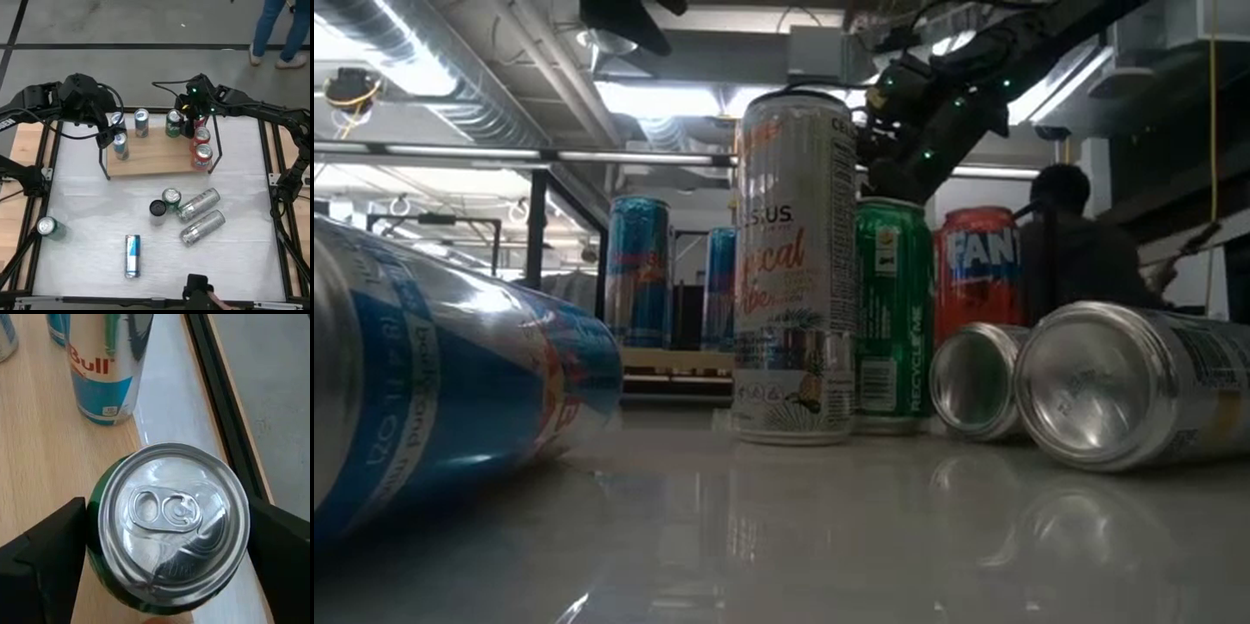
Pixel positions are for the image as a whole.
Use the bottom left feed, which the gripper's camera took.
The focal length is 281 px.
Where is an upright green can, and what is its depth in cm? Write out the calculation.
Position in the image: (167, 528)
Opposite edges: (88, 527), (249, 530)
Size in pixels = √((249 − 88)² + (530 − 527)²) = 161 px
Real size ≈ 5.6 cm
Distance = focal length × real size / size in pixels = 281 × 5.6 / 161 = 9.8 cm
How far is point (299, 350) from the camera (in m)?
1.377
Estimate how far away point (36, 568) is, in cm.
6.3
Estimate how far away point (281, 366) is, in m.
1.331
